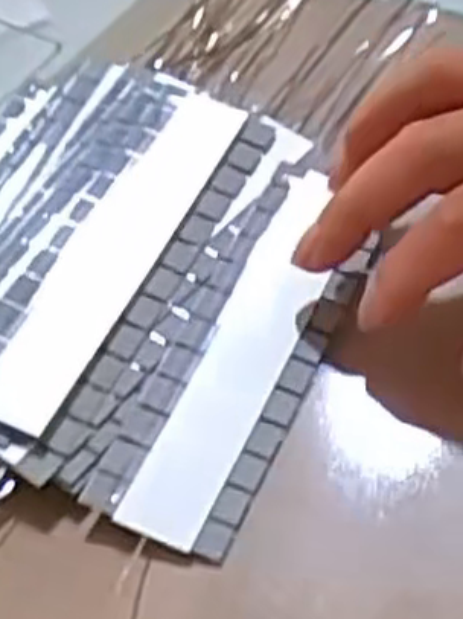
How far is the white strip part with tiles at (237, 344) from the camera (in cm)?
30.9
